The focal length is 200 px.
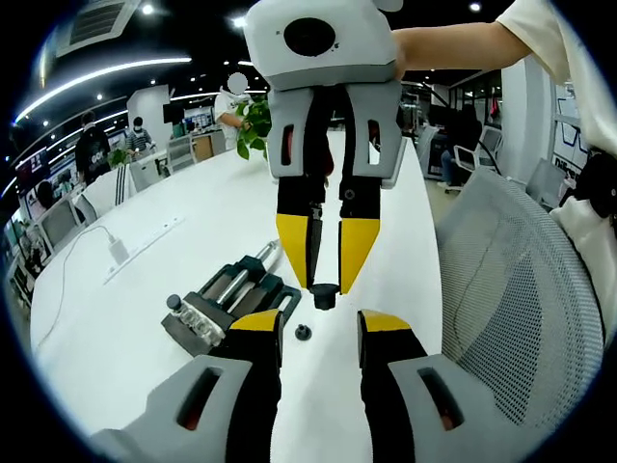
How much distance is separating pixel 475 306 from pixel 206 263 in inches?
16.48

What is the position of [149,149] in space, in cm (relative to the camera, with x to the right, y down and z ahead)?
(-326.2, -147.0, 280.3)

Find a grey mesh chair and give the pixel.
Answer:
(511, 288)

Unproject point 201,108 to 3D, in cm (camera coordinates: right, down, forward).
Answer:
(-328.5, -331.3, 443.5)

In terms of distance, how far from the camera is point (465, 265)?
0.250 meters

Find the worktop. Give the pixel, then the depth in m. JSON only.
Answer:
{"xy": [407, 256], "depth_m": 0.308}

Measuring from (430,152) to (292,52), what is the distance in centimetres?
280.7

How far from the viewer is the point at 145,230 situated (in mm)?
419

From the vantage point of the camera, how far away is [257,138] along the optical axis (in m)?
0.668

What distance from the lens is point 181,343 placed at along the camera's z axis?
5.69 inches

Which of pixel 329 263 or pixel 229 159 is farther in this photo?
pixel 229 159

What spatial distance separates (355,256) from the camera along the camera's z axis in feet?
0.353

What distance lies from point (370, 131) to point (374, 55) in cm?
4.5

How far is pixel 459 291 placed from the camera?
23.3 centimetres

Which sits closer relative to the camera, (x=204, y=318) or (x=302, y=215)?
(x=302, y=215)

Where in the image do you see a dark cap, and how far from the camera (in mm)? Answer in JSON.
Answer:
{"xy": [174, 302], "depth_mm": 164}

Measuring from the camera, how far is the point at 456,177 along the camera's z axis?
2047 mm

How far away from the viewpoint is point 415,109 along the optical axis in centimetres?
398.8

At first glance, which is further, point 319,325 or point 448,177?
point 448,177

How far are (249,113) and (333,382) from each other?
2.603 feet
